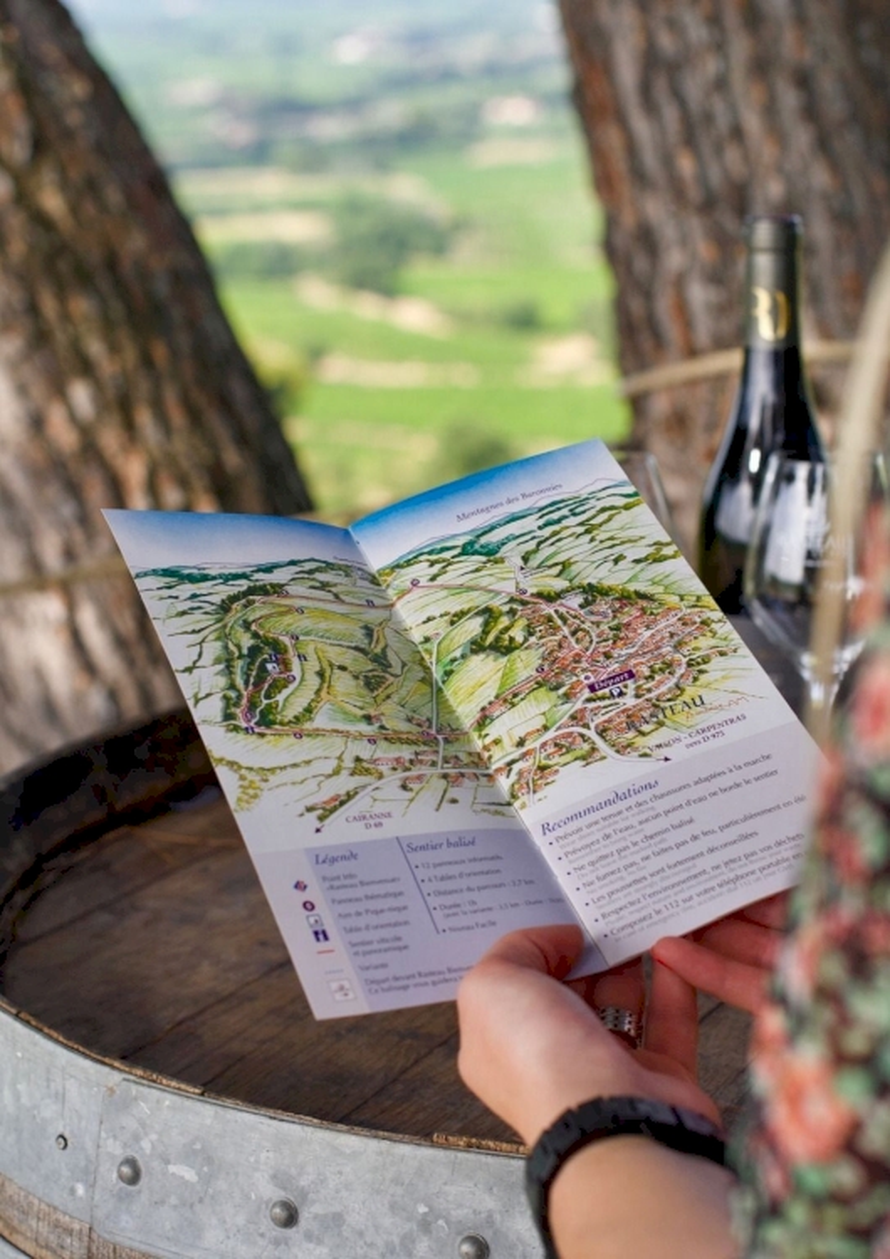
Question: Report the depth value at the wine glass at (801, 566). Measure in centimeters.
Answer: 111.6 cm

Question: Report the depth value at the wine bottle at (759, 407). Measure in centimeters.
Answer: 122.3 cm

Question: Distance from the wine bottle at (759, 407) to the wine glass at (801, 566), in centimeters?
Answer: 14.3 cm

